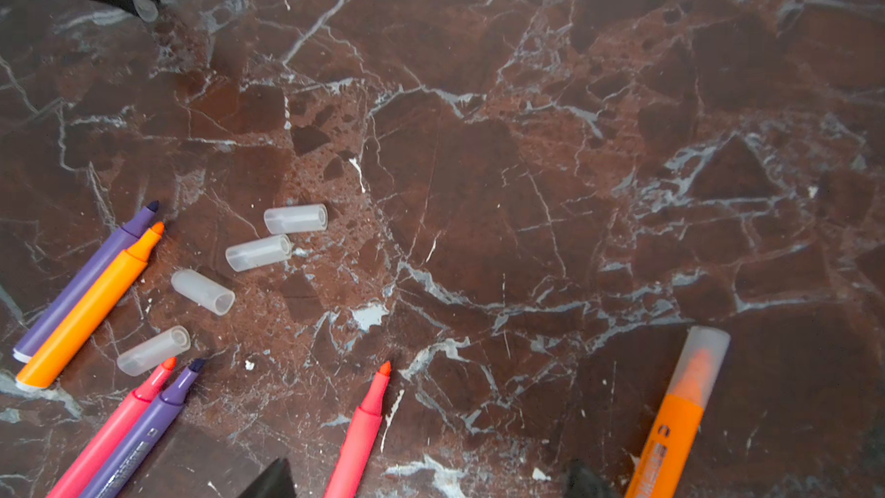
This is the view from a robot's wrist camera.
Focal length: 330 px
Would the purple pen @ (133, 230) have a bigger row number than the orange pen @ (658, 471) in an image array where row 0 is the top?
no
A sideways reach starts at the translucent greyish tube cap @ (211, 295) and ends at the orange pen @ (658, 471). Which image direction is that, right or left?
right
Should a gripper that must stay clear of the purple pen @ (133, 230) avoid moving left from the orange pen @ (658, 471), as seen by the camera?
yes
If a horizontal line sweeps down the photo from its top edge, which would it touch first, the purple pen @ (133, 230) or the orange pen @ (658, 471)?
the purple pen
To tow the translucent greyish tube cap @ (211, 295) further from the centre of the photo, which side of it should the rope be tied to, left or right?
left
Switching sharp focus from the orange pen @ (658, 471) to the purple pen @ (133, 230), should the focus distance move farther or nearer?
farther
